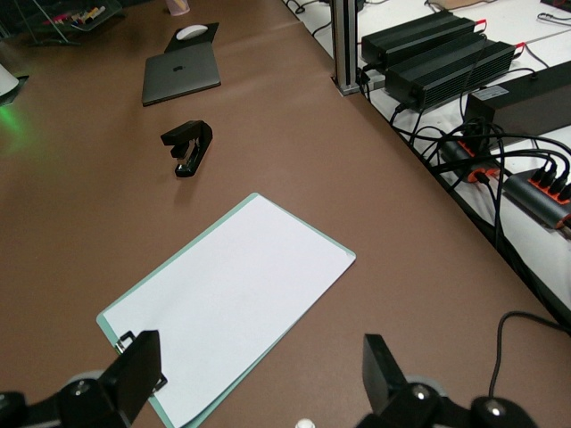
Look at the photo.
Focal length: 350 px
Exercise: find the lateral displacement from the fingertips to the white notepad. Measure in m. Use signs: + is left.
0.077
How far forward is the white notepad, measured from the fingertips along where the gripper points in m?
0.294
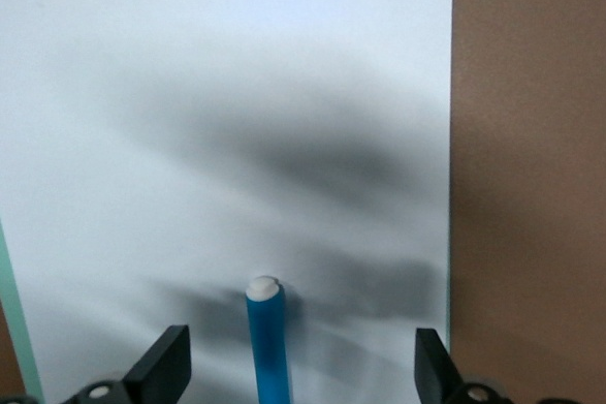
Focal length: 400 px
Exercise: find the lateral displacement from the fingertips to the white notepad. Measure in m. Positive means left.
0.036
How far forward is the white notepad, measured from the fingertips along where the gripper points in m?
0.021
